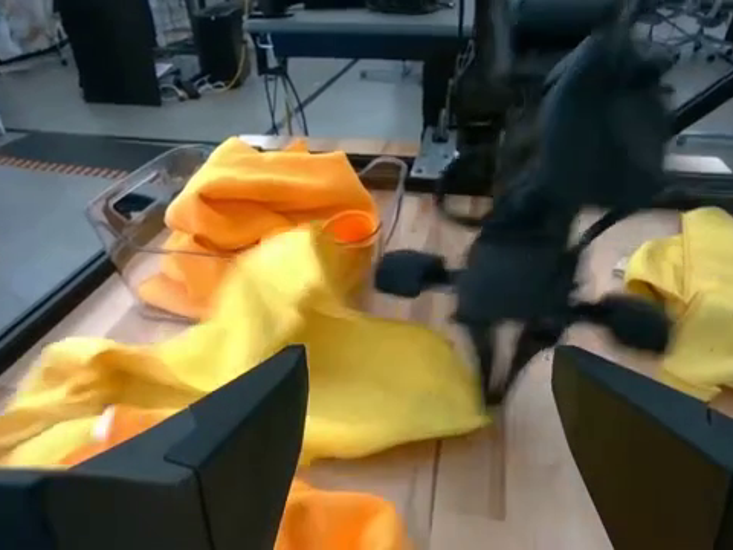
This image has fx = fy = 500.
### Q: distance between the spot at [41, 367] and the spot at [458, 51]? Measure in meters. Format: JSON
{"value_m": 0.803}

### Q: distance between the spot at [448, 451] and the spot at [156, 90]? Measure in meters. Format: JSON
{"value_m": 4.147}

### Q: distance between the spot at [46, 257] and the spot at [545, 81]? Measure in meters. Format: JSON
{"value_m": 2.408}

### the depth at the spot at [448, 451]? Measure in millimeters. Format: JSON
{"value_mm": 331}

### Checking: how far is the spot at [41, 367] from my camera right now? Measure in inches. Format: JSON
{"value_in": 13.4}

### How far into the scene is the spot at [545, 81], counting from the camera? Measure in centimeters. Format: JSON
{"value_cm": 25.8}

